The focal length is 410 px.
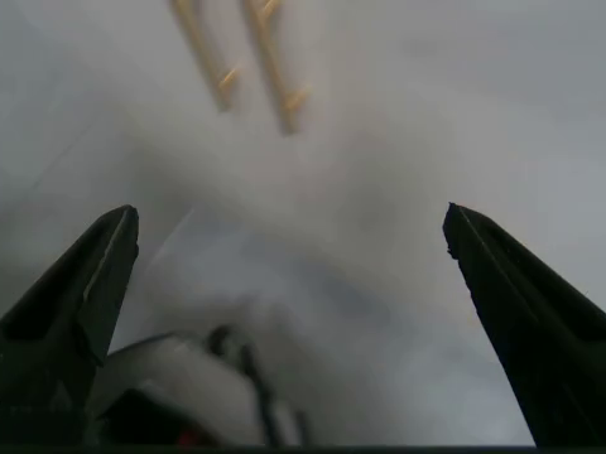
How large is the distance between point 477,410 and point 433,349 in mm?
117

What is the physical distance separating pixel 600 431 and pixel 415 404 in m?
0.76

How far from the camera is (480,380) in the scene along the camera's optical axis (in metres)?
0.75

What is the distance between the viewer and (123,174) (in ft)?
2.61

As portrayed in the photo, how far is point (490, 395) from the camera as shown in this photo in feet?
2.44

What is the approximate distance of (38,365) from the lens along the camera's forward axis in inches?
2.72

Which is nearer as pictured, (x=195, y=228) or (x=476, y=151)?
(x=476, y=151)

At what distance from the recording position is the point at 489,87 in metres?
0.27

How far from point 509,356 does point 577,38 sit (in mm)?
194

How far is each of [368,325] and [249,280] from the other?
0.28m

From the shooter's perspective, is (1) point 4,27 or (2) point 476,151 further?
(1) point 4,27

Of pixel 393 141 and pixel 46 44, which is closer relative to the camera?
pixel 393 141

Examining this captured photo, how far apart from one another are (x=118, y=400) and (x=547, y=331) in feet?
2.42

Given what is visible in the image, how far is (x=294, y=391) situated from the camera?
0.82m

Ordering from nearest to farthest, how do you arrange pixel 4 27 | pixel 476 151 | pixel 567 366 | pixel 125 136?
pixel 567 366
pixel 476 151
pixel 4 27
pixel 125 136

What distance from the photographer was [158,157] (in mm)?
847

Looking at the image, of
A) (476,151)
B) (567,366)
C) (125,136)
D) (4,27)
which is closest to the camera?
(567,366)

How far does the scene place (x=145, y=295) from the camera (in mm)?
994

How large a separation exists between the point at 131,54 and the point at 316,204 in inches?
12.29

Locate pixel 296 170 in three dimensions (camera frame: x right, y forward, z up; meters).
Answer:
(-0.010, 0.531, 0.072)

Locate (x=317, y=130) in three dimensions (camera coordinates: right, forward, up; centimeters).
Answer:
(1.4, 42.2, 9.8)

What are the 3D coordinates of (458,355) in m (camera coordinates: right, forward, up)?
(0.280, 0.780, -0.232)

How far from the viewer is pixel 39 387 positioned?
6.9cm
